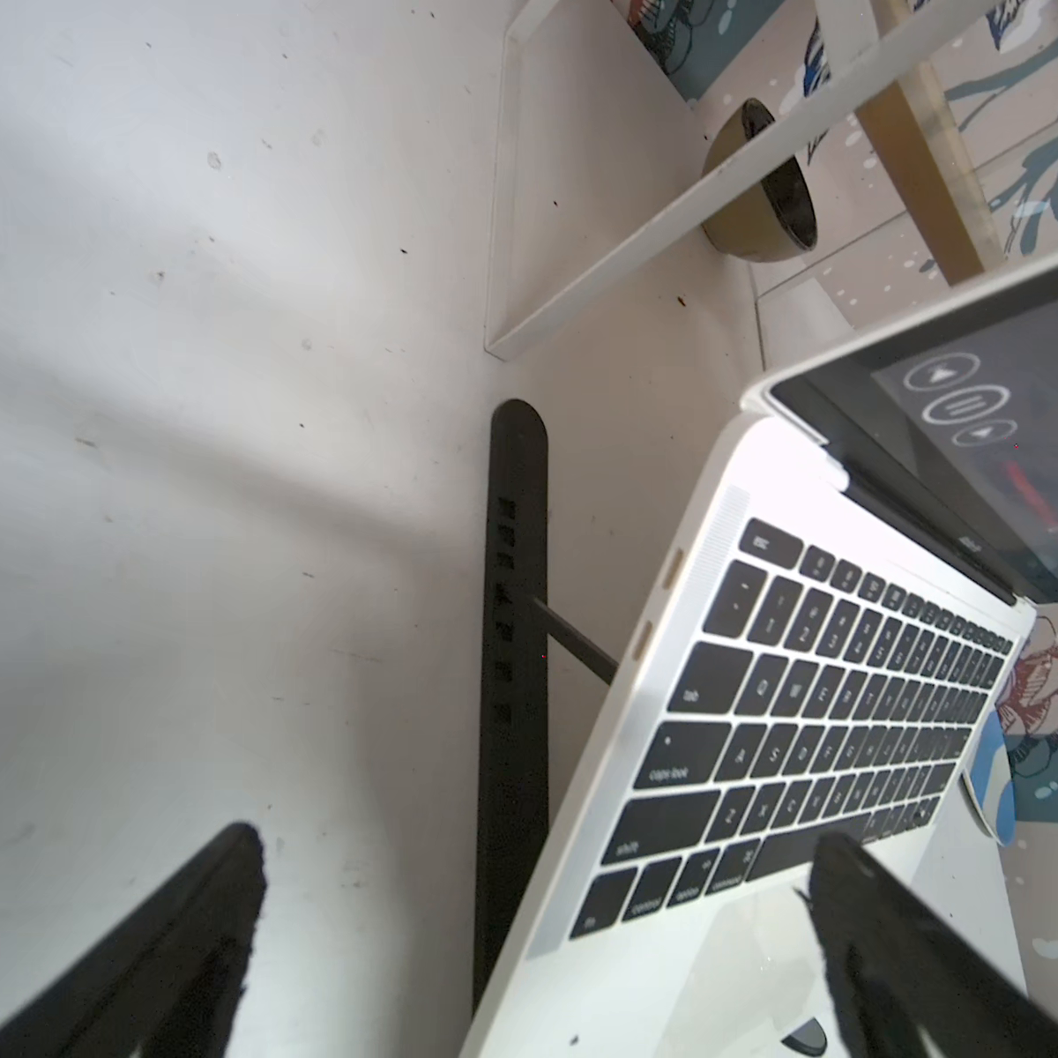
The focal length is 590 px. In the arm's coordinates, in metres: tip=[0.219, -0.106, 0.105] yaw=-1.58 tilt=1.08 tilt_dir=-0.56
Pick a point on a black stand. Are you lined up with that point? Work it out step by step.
Black stand: at (520, 622)
Going straight down, the gripper lands at: (292, 822)
Offset right in the picture ≈ 0.073 m
Offset up in the picture ≈ 0.060 m
Picture right, in the arm's axes = (cos(yaw), sin(yaw)) = (cos(-1.58), sin(-1.58)) = (-0.009, -1.000)
Picture up, in the arm's axes = (-sin(yaw), cos(yaw)) = (1.000, -0.009)
Move = offset right * picture right + offset up * picture up = 0.073 * (-0.009, -1.000) + 0.060 * (1.000, -0.009) = (0.059, -0.074) m
Target = tip + move = (0.219, -0.106) + (0.059, -0.074) = (0.278, -0.180) m
Distance to move = sqrt(0.059^2 + (-0.074)^2) = 0.095 m
Lined up (within 0.02 m)? 0.095 >= 0.02, so no
